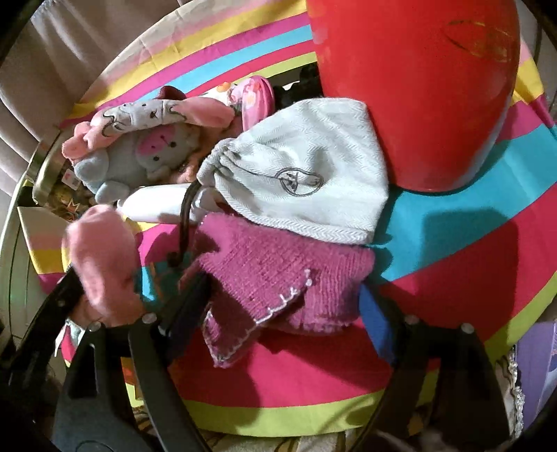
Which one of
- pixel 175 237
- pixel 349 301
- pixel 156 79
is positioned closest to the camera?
pixel 349 301

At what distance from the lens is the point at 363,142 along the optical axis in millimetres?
95

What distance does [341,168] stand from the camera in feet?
0.39

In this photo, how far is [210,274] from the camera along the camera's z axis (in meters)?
0.11

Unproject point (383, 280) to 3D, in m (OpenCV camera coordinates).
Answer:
(0.060, 0.037, 0.113)

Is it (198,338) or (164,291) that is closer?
(198,338)

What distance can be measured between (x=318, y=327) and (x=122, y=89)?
568 mm

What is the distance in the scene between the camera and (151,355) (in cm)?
5.0

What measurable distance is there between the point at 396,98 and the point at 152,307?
0.744 ft

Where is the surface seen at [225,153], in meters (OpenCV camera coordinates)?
(-0.039, -0.044, 0.143)

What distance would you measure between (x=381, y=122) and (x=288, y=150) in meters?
0.06

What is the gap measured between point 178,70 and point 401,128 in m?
0.45

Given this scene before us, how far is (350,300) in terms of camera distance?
0.10 m

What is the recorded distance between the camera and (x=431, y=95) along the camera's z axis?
0.06 m

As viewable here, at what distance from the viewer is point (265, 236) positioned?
11.0cm

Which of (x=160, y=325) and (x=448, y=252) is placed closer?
(x=160, y=325)

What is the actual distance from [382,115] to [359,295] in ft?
0.29

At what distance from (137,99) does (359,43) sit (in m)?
0.48

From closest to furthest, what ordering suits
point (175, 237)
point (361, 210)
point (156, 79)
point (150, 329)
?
point (150, 329) → point (361, 210) → point (175, 237) → point (156, 79)

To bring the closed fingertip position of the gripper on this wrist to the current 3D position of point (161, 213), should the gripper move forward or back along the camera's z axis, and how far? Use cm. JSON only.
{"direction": "forward", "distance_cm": 2.7}

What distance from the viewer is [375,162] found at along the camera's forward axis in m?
0.10

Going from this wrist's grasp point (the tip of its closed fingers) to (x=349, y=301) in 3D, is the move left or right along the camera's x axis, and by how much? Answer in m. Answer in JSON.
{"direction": "right", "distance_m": 0.032}

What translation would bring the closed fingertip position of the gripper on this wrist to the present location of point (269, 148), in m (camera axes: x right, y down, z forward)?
(-0.009, -0.082, 0.008)

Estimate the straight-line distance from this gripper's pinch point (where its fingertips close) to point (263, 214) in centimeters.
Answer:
4.0

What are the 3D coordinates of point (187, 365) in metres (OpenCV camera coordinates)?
(-0.074, 0.116, 0.127)

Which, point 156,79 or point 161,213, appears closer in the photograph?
point 161,213

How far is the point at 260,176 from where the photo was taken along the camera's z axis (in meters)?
0.14
